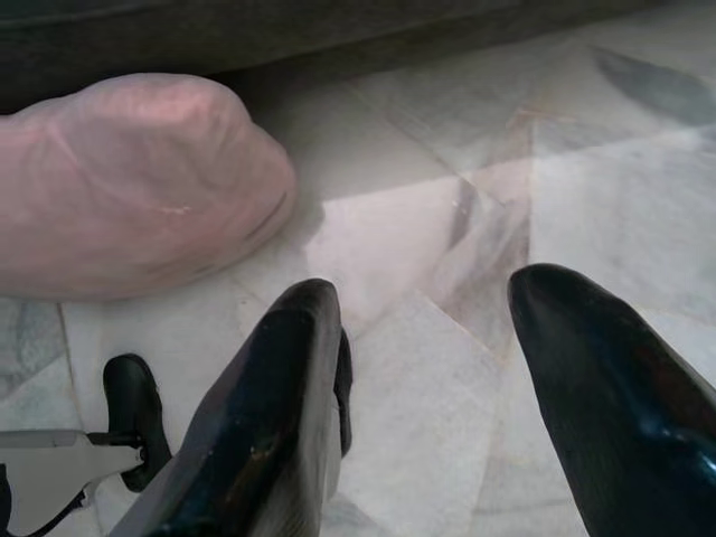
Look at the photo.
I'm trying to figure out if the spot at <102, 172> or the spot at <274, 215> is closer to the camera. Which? Of the spot at <102, 172> and the spot at <274, 215>, the shallower in depth is the spot at <102, 172>.
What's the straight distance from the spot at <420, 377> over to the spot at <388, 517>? As the crow flies, the spot at <420, 377> to the spot at <388, 517> is 20.2 cm.
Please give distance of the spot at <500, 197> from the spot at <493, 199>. Measured in 3D, the distance from the spot at <500, 197> to the spot at <493, 199> is 1.0 cm.
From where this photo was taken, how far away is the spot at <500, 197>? The estimated depth of the spot at <500, 197> from the camera is 64.7 cm.
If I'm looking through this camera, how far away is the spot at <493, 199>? The distance between the camera and the spot at <493, 199> comes out to 64.7 cm.
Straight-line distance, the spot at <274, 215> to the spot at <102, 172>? The distance from the spot at <274, 215> to the spot at <102, 172> is 19.9 cm.
